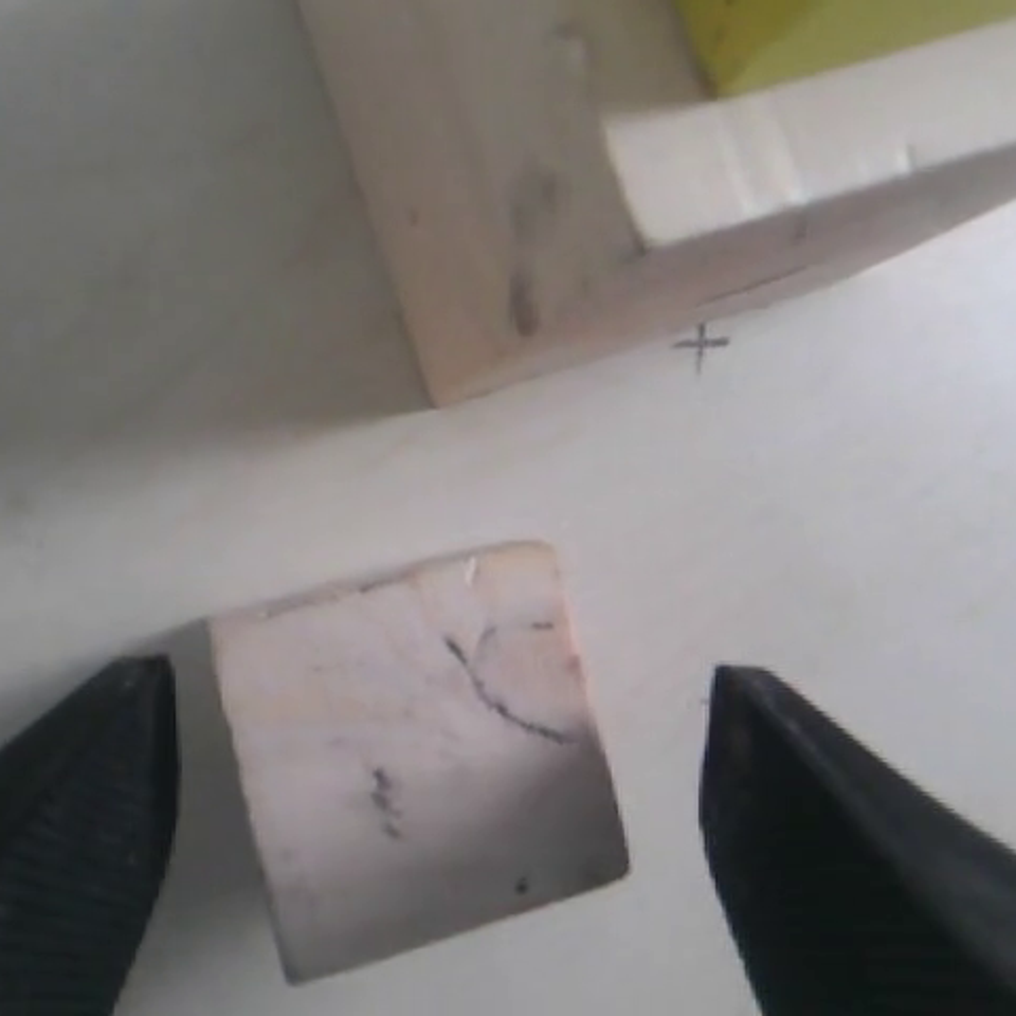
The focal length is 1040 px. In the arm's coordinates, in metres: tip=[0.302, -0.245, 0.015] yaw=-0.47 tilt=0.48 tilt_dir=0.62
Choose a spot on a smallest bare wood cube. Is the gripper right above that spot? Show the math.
Smallest bare wood cube: at (403, 750)
Going straight down, the gripper lands at: (457, 738)
Offset right in the picture ≈ -0.007 m
Offset up in the picture ≈ 0.000 m
Picture right, in the arm's axes = (cos(yaw), sin(yaw)) = (cos(-0.47), sin(-0.47)) = (0.892, -0.453)
Picture up, in the arm's axes = (-sin(yaw), cos(yaw)) = (0.453, 0.892)
Move = offset right × picture right + offset up × picture up = -0.007 × (0.892, -0.453) + 0.000 × (0.453, 0.892) = (-0.006, 0.003) m
Target = tip + move = (0.302, -0.245) + (-0.006, 0.003) = (0.296, -0.242) m
Distance to move = √((-0.006)² + 0.003²) = 0.007 m
Lined up (within 0.02 m)? 0.007 < 0.02, so yes
